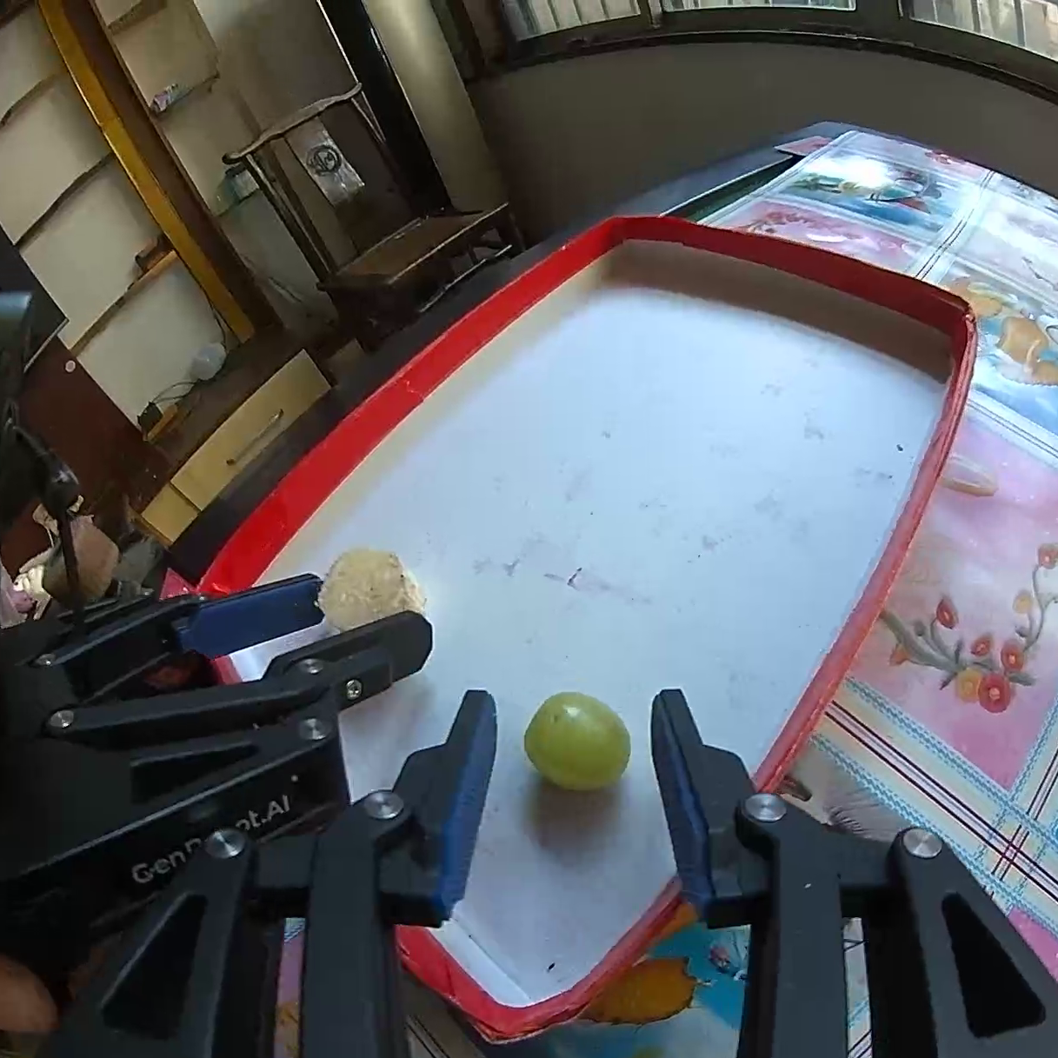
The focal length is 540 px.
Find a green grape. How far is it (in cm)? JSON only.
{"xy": [577, 741], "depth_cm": 12.1}
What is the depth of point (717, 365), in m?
0.204
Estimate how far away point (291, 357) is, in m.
1.336
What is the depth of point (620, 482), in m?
0.184
